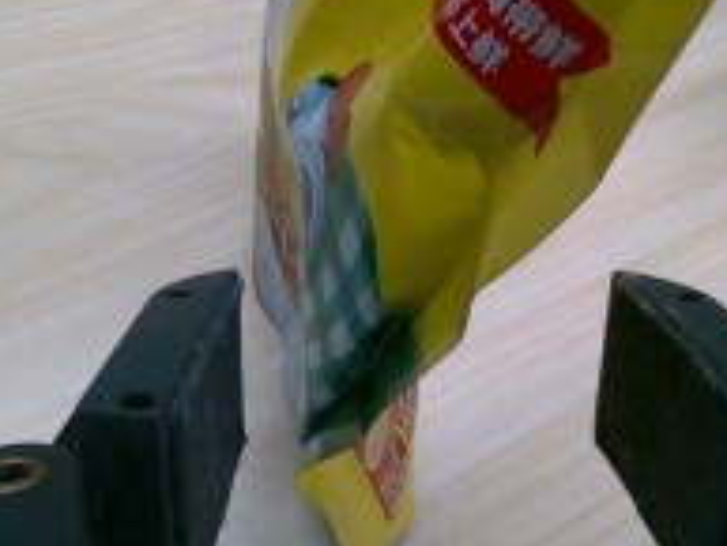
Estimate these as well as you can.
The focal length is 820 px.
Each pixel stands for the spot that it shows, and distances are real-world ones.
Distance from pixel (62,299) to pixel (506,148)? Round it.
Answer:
6 in
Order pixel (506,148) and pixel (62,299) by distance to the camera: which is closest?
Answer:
Pixel (506,148)
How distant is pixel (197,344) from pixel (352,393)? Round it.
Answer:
1 in
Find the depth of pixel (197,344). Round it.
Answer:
4 in
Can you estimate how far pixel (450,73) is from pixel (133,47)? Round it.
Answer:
8 in
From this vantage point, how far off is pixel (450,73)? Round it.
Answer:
3 in
